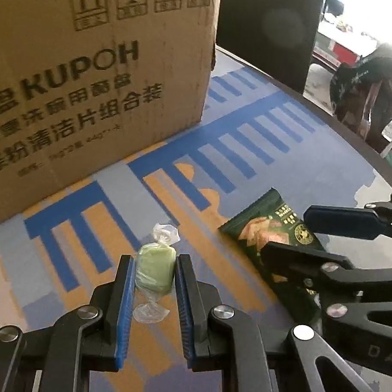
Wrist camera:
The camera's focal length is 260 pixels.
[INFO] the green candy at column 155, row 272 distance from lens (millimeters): 114
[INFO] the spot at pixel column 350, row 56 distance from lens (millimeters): 1388
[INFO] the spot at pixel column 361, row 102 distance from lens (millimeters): 395
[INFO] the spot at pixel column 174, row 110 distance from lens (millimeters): 185
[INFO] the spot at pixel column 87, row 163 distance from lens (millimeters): 168
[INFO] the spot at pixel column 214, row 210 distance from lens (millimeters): 177
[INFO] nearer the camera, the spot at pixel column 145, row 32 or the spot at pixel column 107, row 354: spot at pixel column 107, row 354
